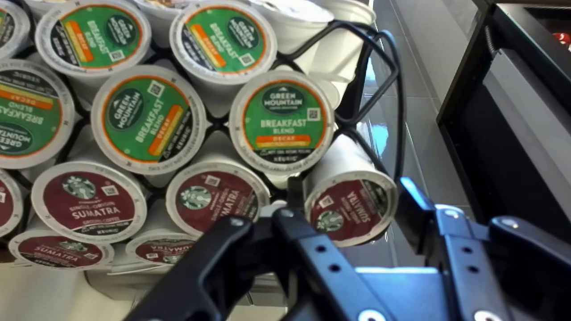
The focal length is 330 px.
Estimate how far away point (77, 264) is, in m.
0.190
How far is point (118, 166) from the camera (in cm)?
15.5
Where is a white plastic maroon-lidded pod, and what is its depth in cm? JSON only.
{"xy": [351, 199], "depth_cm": 15.6}
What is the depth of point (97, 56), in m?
0.147
